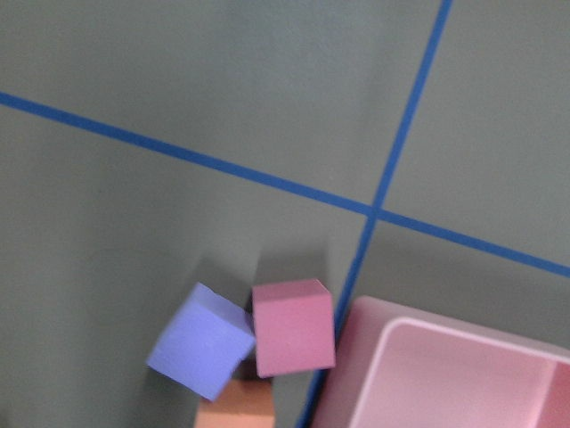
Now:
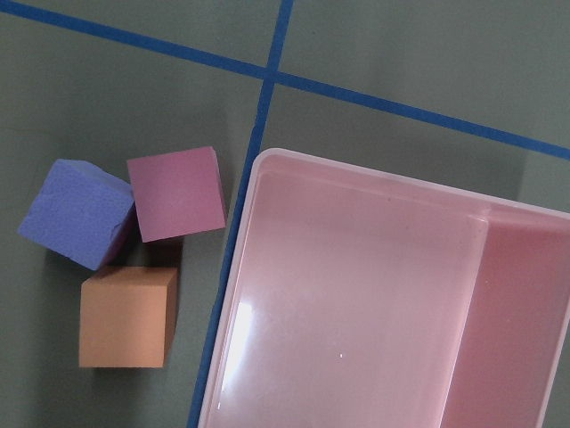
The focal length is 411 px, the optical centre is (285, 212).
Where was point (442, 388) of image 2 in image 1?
out of view
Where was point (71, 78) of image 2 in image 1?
[194, 205]
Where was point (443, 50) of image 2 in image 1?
[530, 198]
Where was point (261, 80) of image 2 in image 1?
[365, 216]
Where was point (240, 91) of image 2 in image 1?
[345, 225]
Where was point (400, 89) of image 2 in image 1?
[488, 232]
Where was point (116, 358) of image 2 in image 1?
out of view
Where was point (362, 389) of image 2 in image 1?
out of view
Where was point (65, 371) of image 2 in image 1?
out of view
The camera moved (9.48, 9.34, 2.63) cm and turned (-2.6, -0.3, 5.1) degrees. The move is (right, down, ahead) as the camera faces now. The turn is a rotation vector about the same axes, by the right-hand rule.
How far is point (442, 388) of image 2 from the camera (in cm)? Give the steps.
Match in image 1: out of view, so can't triangulate
Depth by eye ~ 39.5 cm
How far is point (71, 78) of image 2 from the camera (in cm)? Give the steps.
Match in image 1: (194, 205)
Lens distortion: small
With the camera's turn undone = (194, 205) rotated by (2.6, 0.3, -5.1) degrees = (195, 194)
Parallax in x = 195 - 71 = 124 px
Pixels from centre = 195 - 285 = -90 px
Depth = (focal length * move right - pixels from centre * move ahead) / parallax = (411 * 9.48 - (-90) * 2.63) / 124 = (3896.28 - (-236.7)) / 124 = 4132.98 / 124 = 33.3 cm
